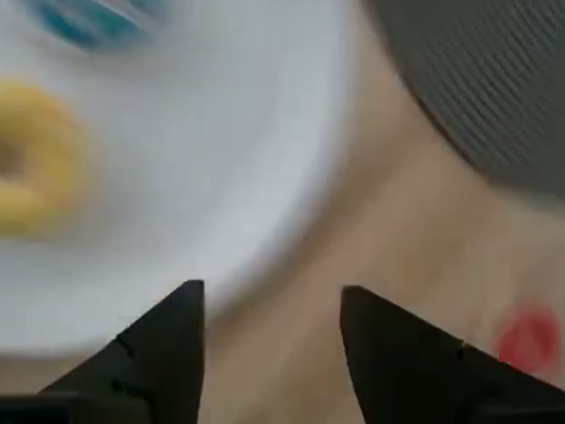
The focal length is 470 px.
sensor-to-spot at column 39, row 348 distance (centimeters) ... 14.1
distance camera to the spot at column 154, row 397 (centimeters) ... 5.7
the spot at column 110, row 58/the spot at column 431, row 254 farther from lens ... spot at column 431, row 254
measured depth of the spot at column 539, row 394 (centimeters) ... 6.4
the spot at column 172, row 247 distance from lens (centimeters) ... 16.8
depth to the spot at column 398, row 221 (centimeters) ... 24.5
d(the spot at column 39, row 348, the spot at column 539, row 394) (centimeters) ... 13.6
